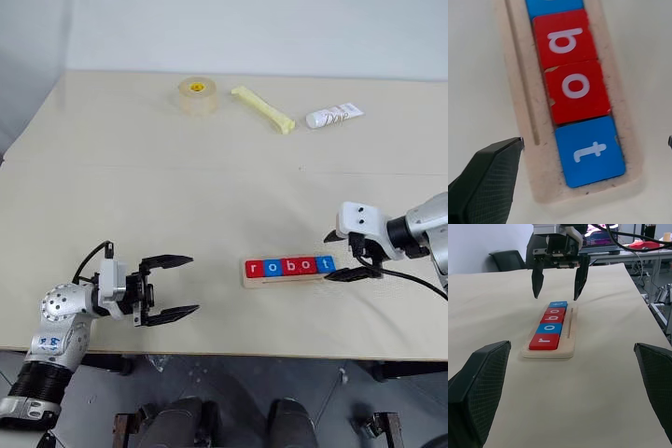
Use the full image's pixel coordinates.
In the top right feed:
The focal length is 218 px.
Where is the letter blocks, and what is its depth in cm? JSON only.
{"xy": [577, 93], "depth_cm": 11.8}
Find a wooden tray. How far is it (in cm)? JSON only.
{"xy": [521, 103], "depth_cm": 12.4}
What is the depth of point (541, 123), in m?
0.121
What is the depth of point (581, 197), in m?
0.125
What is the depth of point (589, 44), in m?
0.124
